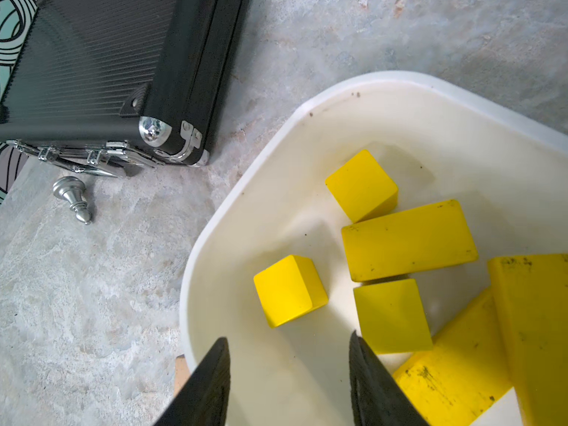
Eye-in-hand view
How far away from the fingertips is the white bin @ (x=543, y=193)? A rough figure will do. About 12 centimetres
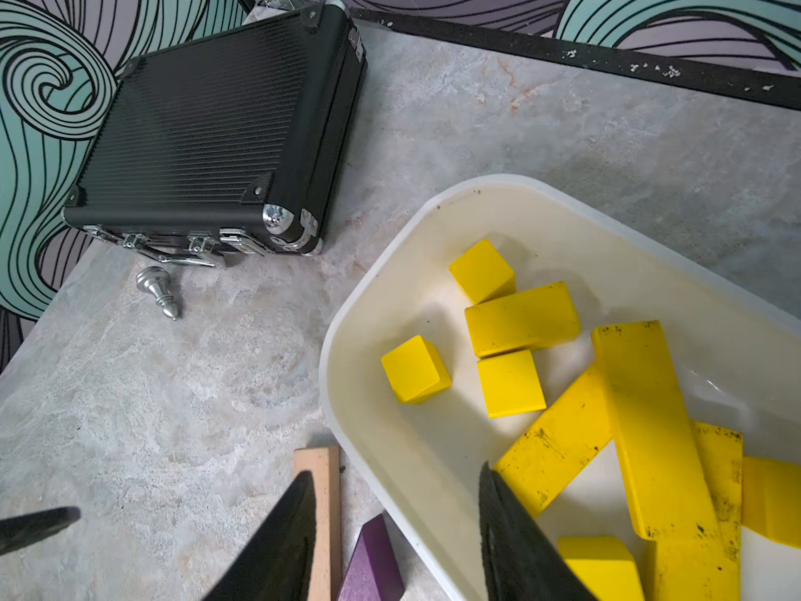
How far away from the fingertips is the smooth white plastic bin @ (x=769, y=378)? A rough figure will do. About 18 centimetres
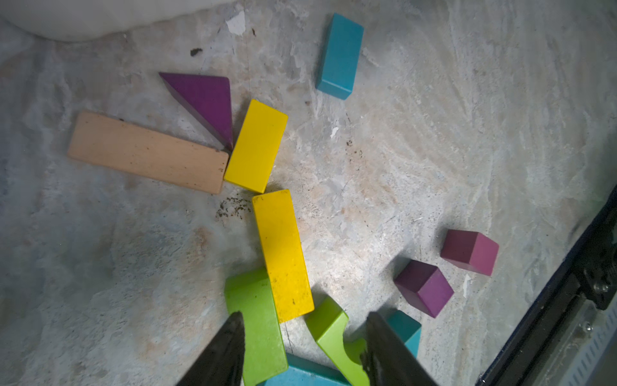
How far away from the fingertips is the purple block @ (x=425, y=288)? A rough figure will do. About 13 centimetres
